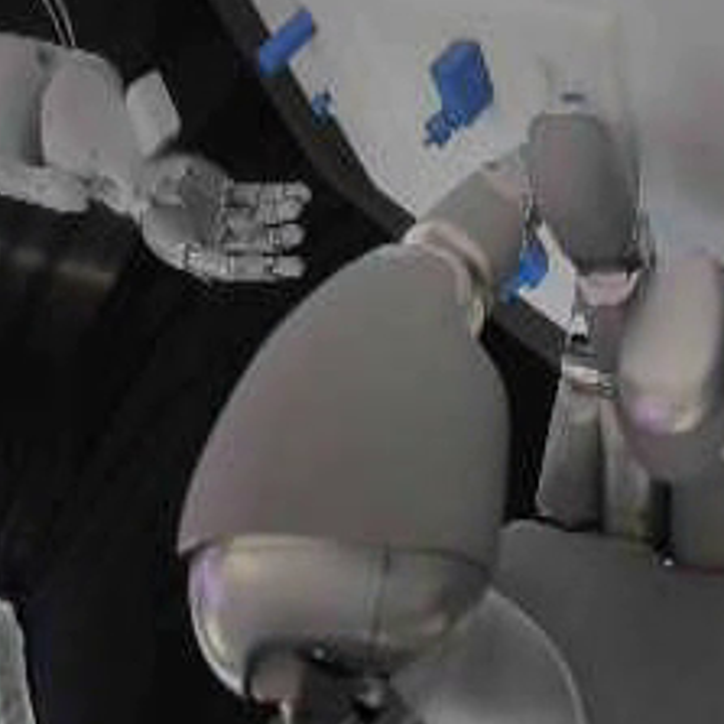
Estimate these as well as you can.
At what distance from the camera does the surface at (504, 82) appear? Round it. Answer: Somewhere near 14cm.
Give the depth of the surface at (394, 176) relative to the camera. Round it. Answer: Somewhere near 37cm.
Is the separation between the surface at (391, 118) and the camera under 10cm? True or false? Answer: False
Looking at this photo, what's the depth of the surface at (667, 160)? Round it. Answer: It's 11cm away.
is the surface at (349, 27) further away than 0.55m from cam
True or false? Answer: False
